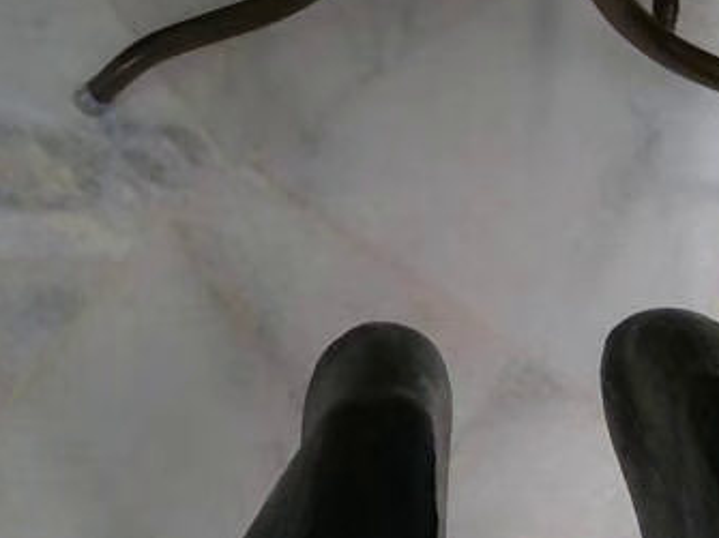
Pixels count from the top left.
(1) does the spot at pixel (x=492, y=526) sit closer to the lens than the spot at pixel (x=385, y=63) does
Solution: yes
(2) How far does the spot at pixel (x=492, y=526) sit from the spot at pixel (x=52, y=397), in centimetres?
Solution: 34.8
(3) Depth of the spot at pixel (x=89, y=39) from the viewer, in centimetres?
Solution: 75.0
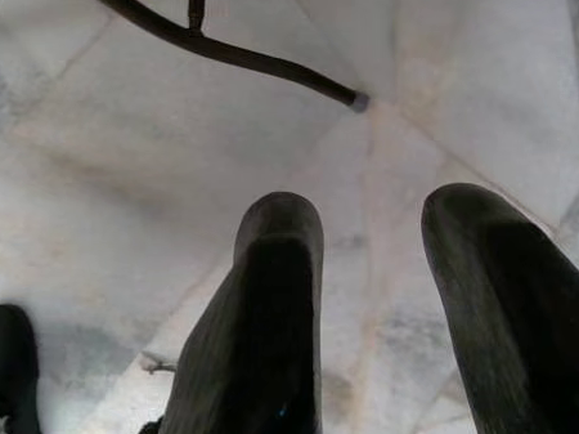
(4) How far does the spot at pixel (x=79, y=84) sit from the spot at pixel (x=89, y=72), in centimetres?
Solution: 2.0
(5) Depth of the spot at pixel (x=89, y=72) from the viewer, in centimetres?
Solution: 68.0
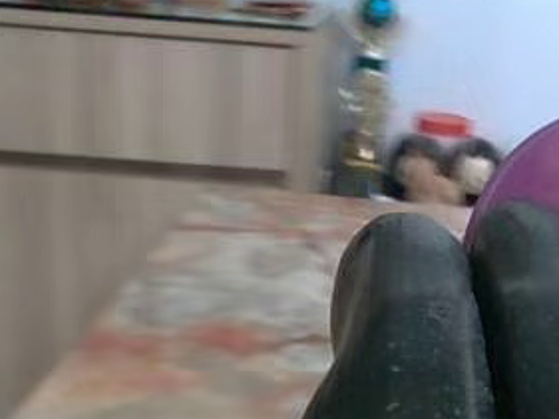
(6) How far does the spot at pixel (x=158, y=175) sit from the spot at pixel (x=42, y=62), in centimetres?
Solution: 17.7
(7) Depth of the spot at pixel (x=154, y=362) from the viewer, in centimetres?
Solution: 50.8
